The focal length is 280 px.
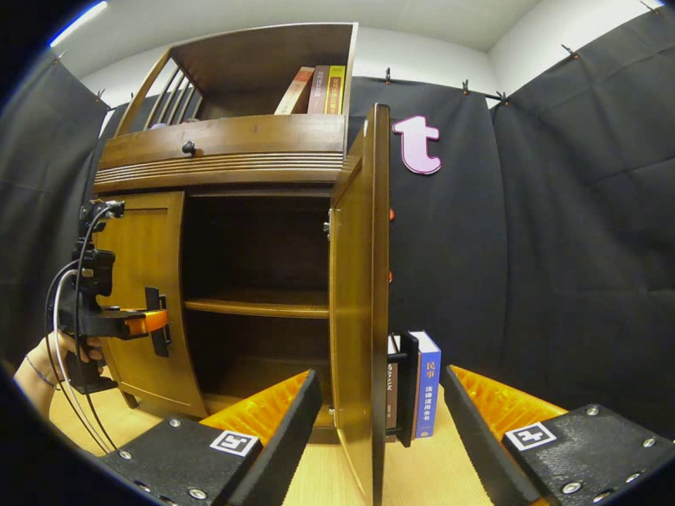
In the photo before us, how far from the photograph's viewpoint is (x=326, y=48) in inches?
24.59

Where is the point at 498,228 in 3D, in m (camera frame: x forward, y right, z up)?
(0.956, 0.630, 0.107)

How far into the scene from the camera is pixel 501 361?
92.1 cm

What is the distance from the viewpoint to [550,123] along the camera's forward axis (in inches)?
27.71

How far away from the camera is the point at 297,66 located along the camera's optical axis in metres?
0.721

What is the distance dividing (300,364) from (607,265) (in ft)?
3.387

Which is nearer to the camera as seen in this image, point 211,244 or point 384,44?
point 211,244

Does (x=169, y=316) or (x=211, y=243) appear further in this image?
(x=211, y=243)

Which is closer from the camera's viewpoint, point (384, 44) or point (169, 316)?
point (169, 316)

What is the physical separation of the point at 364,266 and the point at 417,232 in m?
0.854

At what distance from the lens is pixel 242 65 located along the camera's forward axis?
697 millimetres

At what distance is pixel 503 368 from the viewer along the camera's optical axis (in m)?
0.902

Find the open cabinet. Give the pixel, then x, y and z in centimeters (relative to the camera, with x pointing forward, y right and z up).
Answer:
(252, 269), at (85.0, -27.0, -6.2)

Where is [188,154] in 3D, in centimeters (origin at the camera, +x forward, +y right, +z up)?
(44.3, -29.0, 20.4)

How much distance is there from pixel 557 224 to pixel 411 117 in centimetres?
75.9

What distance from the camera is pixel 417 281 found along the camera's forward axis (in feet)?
3.188

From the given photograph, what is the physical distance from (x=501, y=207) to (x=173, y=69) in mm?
1401

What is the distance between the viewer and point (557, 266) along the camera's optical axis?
71.5cm
